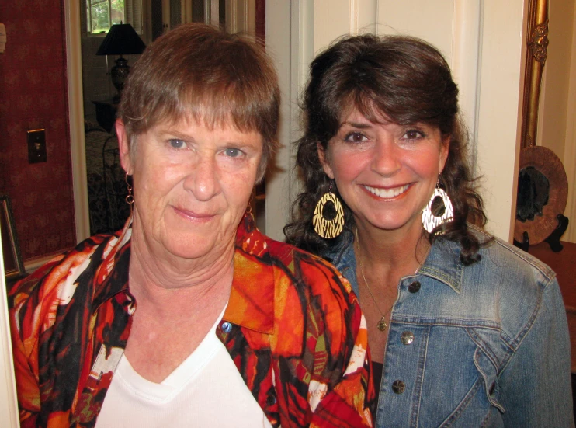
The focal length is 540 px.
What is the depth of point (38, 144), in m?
3.072
